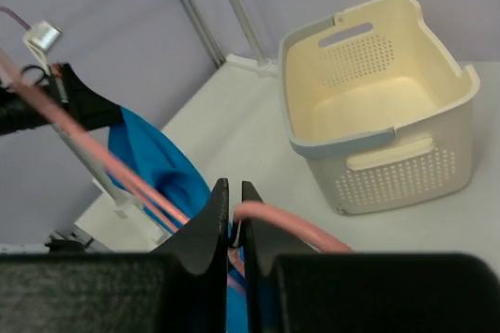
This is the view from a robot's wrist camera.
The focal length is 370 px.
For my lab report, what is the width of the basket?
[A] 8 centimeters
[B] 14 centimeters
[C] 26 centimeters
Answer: C
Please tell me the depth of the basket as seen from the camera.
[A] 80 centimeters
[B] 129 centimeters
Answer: A
